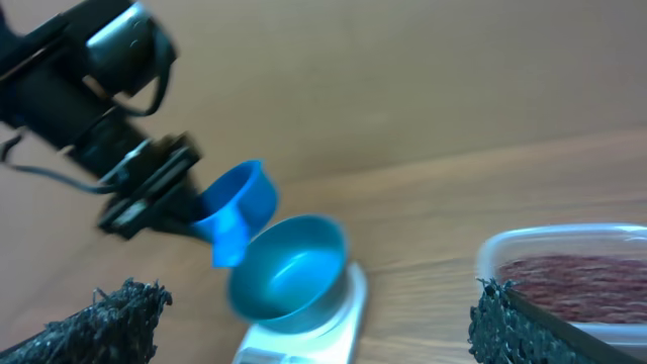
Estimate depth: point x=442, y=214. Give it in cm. The camera is 52 cm from point x=442, y=214.
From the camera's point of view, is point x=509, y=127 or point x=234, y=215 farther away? I'd go with point x=509, y=127.
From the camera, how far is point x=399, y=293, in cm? Maybe 43 cm.
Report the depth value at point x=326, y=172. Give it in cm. Roughly 75 cm from the viewpoint.
